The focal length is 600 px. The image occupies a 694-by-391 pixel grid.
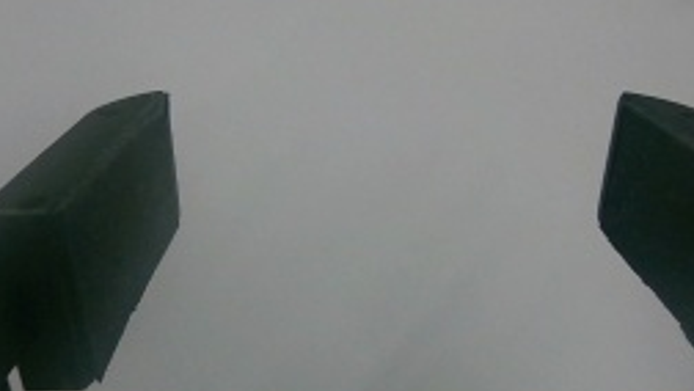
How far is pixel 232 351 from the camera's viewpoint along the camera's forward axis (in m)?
0.174

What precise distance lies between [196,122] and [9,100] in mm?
70

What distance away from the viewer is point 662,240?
0.289 feet

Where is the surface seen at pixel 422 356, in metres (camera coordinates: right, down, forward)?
(0.022, 0.047, 0.179)

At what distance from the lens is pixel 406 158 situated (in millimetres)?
226

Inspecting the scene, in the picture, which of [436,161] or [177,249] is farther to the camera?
[436,161]

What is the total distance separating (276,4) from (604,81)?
155 millimetres

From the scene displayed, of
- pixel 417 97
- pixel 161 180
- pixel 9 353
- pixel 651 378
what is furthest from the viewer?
pixel 417 97

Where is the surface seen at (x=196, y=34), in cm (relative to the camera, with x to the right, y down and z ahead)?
(-6.5, -7.0, 25.6)

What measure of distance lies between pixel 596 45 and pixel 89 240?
0.271 m

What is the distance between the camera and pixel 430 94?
249 millimetres

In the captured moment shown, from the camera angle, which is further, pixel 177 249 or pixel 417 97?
pixel 417 97

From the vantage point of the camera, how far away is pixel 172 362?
6.69 inches

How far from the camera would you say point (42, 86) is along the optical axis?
8.97 inches

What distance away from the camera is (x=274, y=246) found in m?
0.196

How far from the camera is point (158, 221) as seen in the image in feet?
0.302

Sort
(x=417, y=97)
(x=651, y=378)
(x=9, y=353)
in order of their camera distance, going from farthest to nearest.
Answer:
1. (x=417, y=97)
2. (x=651, y=378)
3. (x=9, y=353)

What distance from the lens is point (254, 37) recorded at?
260mm

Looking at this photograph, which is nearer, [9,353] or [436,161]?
[9,353]

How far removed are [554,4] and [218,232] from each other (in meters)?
0.213

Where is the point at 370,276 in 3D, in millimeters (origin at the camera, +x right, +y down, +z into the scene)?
(7, 25, 193)

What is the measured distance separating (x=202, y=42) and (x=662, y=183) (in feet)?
0.686
